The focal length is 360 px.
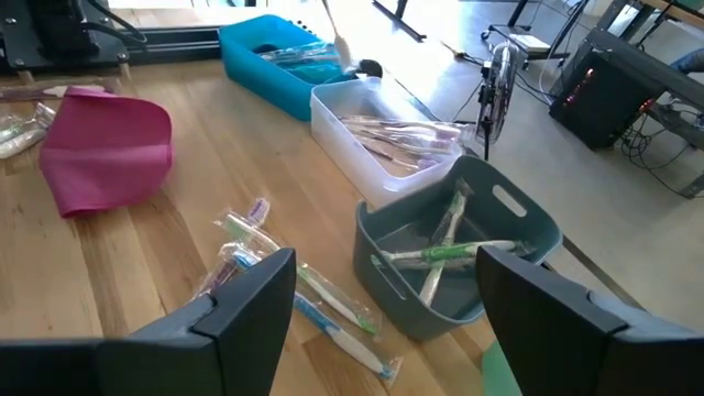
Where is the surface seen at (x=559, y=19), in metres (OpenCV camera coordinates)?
(2.036, -1.814, 3.589)

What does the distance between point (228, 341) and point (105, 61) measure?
559 millimetres

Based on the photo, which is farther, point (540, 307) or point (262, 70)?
point (262, 70)

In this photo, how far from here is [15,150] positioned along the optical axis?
36.5 cm

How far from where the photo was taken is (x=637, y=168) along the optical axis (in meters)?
2.491

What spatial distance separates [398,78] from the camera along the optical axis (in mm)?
2498

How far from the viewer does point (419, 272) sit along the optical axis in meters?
0.376

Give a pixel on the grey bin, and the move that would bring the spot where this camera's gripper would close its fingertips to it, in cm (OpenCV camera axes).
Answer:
(458, 259), offset (9.5, 4.7, 27.0)

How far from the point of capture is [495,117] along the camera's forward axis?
1775 mm

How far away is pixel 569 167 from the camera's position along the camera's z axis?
2276 mm

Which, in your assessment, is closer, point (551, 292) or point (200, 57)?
point (551, 292)

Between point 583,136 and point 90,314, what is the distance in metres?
2.992

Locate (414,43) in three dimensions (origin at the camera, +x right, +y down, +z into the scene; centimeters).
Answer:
(46.2, -129.5, 298.5)

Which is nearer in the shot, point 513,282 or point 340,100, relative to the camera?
point 513,282

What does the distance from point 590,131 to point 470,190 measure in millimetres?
2626

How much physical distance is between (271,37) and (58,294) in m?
0.476

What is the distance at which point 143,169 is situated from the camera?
36.1 cm

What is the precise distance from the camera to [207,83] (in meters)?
0.527
